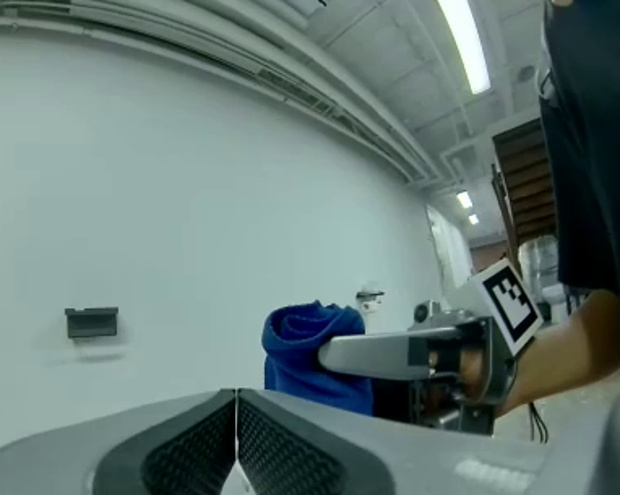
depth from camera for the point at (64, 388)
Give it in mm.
442 millimeters
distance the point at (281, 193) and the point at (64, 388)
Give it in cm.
142.7 centimeters
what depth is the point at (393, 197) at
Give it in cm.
305.7 centimeters
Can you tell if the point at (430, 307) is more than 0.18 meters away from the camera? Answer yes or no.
Yes
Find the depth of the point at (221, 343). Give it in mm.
934 millimeters
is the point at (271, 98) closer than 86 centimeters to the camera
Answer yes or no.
No
